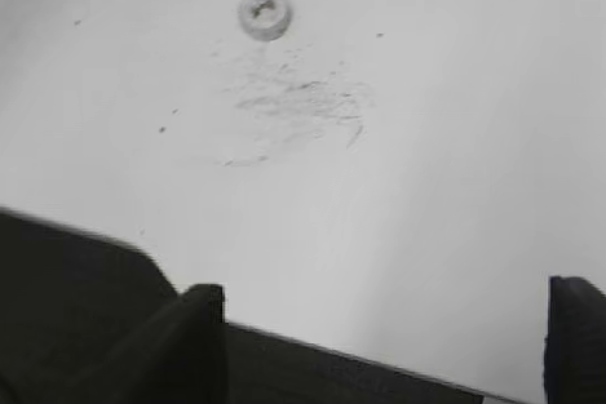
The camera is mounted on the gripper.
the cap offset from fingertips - 2.8 inches left / 0.6 inches up / 11.5 inches forward
